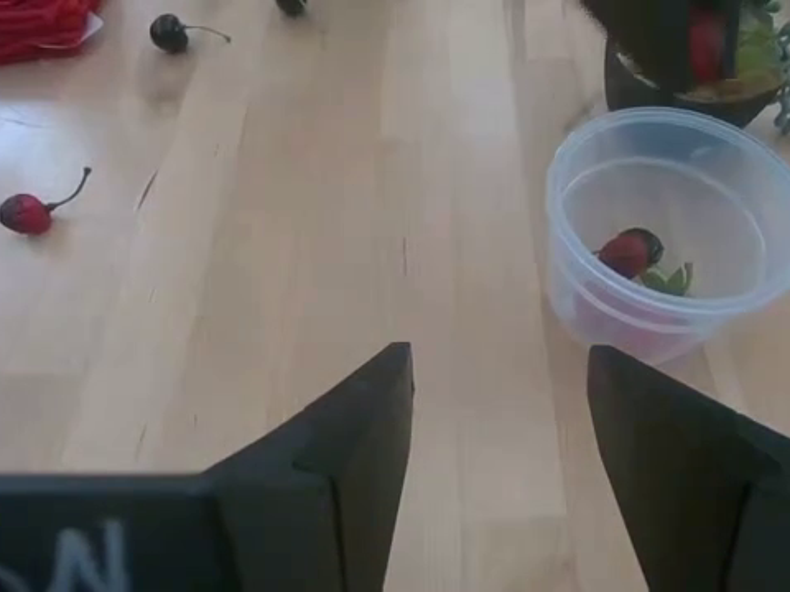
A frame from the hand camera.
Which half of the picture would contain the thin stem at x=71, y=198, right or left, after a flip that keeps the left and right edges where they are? left
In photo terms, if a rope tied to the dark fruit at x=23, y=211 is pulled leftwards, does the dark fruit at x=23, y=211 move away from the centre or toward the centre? away from the centre
